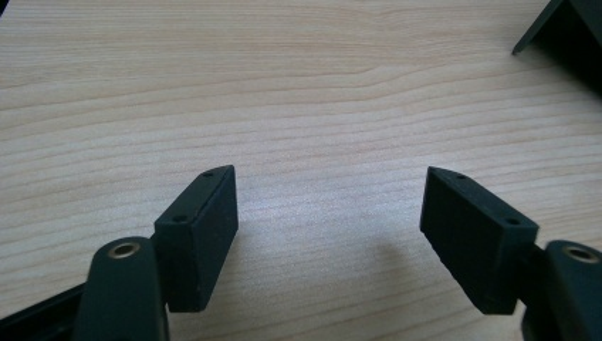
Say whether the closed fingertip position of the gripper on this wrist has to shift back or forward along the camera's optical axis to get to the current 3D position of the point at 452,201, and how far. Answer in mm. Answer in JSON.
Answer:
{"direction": "back", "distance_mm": 32}

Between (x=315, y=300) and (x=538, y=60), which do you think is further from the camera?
(x=538, y=60)

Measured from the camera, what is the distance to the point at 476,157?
142 mm

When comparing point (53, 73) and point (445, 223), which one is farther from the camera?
point (53, 73)

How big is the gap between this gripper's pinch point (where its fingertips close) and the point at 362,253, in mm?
27

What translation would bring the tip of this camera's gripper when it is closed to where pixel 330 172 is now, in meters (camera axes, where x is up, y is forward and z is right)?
(0.007, 0.017, 0.003)

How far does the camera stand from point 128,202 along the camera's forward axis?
116mm

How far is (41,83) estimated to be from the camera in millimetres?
140

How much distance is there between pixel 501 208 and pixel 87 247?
128 mm

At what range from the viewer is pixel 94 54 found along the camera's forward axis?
0.499 ft

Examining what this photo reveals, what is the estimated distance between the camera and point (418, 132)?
0.479 feet

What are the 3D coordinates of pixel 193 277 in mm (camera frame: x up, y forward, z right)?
(-23, 67, -23)

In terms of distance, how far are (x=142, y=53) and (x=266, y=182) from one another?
97 millimetres

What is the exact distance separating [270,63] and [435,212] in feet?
0.369

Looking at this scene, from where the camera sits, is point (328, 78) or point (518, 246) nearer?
point (518, 246)

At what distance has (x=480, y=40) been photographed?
0.613 ft

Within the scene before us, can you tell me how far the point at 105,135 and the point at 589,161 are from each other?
8.71 inches

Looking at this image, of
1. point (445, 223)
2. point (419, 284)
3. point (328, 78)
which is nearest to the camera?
point (445, 223)

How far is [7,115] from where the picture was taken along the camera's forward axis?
0.427ft

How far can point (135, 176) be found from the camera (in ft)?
0.400

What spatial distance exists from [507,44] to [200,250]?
213mm

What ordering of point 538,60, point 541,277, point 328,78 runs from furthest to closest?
point 538,60 > point 328,78 > point 541,277

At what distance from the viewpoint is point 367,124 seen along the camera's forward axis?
0.146 m

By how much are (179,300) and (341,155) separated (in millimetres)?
88

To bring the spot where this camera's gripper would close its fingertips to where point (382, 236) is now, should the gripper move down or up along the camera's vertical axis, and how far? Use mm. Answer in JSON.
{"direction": "down", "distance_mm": 18}

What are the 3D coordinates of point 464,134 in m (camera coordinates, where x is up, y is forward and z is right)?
(0.018, 0.148, 0.079)

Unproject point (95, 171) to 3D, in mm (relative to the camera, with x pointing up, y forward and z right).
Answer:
(0, 121, -81)
